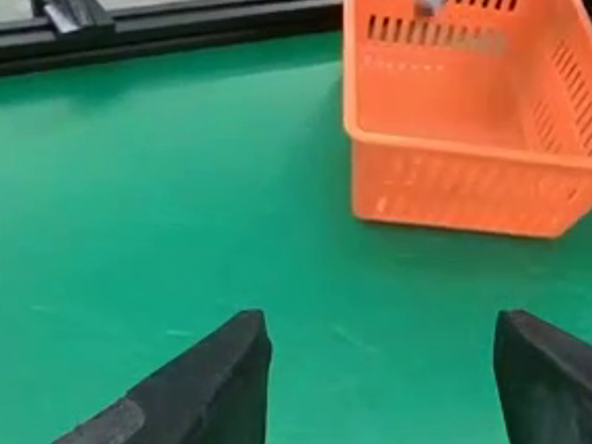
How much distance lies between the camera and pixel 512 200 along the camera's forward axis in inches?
9.97

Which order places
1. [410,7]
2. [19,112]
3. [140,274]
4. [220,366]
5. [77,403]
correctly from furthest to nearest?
[410,7] > [19,112] > [140,274] > [77,403] > [220,366]

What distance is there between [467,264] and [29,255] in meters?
0.172

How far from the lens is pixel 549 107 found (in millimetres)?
309

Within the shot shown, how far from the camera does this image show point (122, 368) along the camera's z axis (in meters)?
0.227

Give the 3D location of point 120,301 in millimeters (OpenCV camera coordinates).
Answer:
(-64, 29, 245)

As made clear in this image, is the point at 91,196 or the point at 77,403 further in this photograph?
the point at 91,196

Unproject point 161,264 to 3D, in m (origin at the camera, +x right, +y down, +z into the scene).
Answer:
(-0.051, 0.016, 0.258)

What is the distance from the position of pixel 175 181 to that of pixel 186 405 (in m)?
0.221

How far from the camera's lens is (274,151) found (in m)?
0.306

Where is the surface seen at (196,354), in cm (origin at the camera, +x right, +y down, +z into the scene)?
(-1.3, 1.7, 8.8)

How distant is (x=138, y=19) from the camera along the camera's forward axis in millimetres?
344

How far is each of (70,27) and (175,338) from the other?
0.169 meters

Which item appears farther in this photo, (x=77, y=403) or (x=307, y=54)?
(x=307, y=54)

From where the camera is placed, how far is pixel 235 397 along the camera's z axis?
0.264 feet

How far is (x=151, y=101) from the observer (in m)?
0.321

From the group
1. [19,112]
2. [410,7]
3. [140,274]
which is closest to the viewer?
[140,274]

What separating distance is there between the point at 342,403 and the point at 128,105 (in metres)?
0.175

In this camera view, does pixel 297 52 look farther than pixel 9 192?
Yes

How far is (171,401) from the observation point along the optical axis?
7.3 centimetres

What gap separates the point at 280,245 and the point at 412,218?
5.5cm

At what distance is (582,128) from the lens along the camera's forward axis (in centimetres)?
27.9

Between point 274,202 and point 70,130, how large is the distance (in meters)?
0.098
